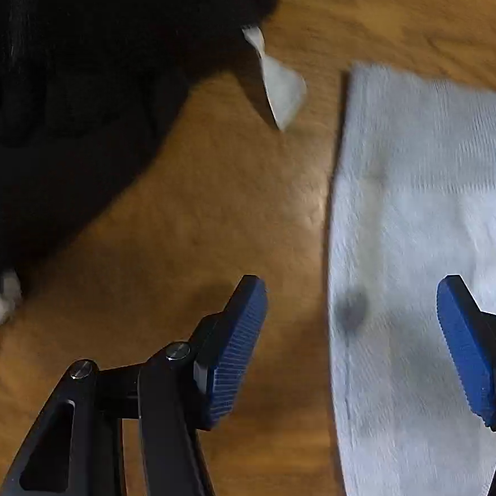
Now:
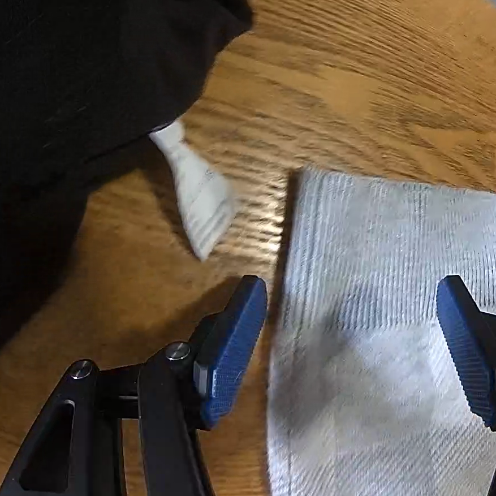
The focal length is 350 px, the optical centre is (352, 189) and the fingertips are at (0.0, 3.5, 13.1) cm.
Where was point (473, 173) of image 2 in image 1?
[494, 81]
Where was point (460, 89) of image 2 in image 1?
[474, 18]
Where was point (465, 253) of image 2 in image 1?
[489, 138]
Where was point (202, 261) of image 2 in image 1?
[280, 130]
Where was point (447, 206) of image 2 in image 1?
[471, 101]
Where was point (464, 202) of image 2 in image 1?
[487, 101]
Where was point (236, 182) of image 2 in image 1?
[303, 74]
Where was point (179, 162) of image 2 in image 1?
[262, 58]
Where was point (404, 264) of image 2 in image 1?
[439, 140]
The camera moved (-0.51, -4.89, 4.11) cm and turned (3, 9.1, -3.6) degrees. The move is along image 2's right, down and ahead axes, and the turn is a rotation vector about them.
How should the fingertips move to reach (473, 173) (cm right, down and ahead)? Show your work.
Match in image 1: (494, 81)
Lens distortion: too large to triangulate
Depth by eye ≈ 19.2 cm
Right of the camera ≈ 6.9 cm
Down from the camera ≈ -0.9 cm
Offset = (right, down, depth) - fingertips = (6.9, -0.9, 19.2) - (0.0, 3.5, 13.1) = (6.9, -4.4, 6.1) cm
Is that point where the fingertips would close? no
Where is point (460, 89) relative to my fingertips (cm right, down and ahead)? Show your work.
Match in image 1: (474, 18)
Lens distortion: too large to triangulate
Depth by eye ≈ 20.4 cm
Right of the camera ≈ 6.7 cm
Down from the camera ≈ -6.2 cm
Offset = (right, down, depth) - fingertips = (6.7, -6.2, 20.4) - (0.0, 3.5, 13.1) = (6.7, -9.7, 7.3) cm
Is that point where the fingertips would close? no
